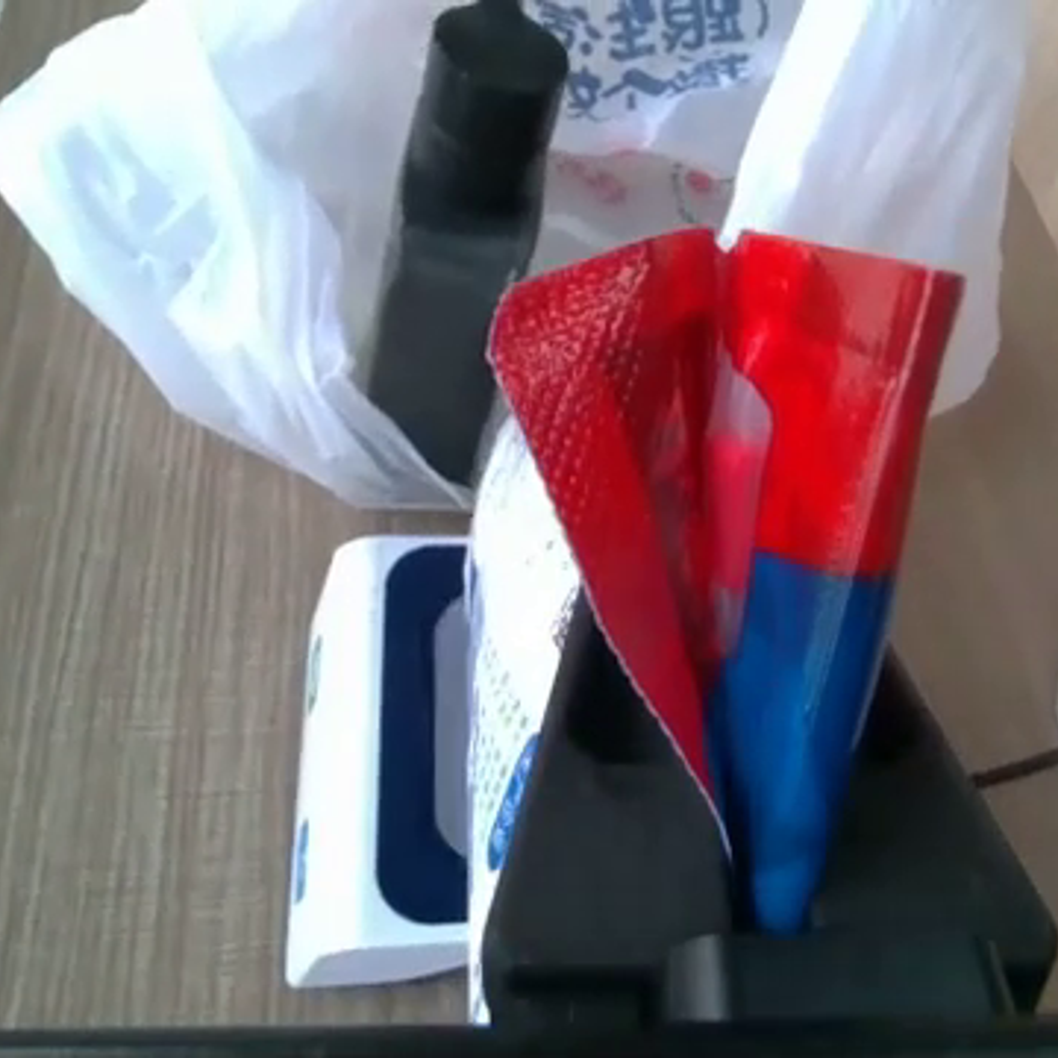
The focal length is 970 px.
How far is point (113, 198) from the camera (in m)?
0.259
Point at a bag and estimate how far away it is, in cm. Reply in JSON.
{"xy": [186, 151], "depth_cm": 24.6}
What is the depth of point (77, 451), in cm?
27.5
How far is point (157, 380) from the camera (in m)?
0.277
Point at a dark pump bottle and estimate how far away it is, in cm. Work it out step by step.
Position in the image: (468, 221)
Endpoints: (396, 222), (531, 251)
Size in pixels = √((531 - 396)² + (251 - 222)²) = 138 px
Actual size ≈ 3.2 cm
Distance from the camera = focal length × actual size / size in pixels = 970 × 3.2 / 138 = 22.5 cm
